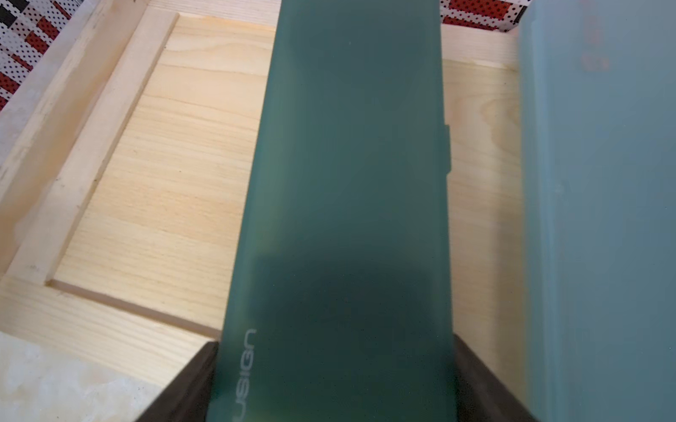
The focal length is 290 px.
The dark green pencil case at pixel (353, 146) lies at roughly 0.104 metres from the camera.
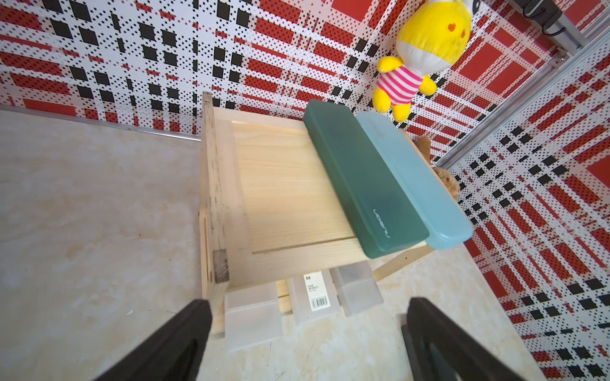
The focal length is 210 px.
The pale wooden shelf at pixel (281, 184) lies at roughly 0.212 metres from the camera.
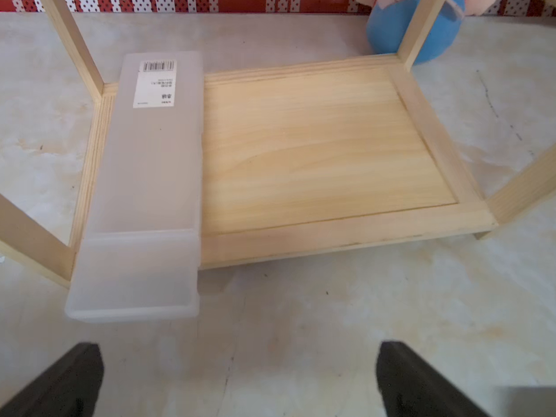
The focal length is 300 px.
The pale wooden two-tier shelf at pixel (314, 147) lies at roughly 0.255 metres from the camera.
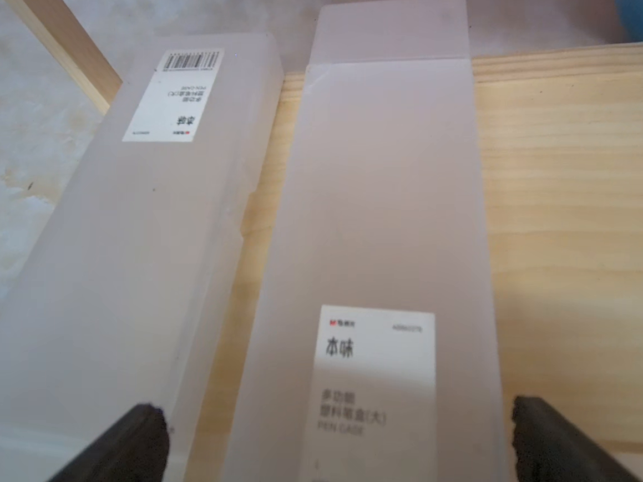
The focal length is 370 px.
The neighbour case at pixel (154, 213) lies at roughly 0.148 metres from the camera.
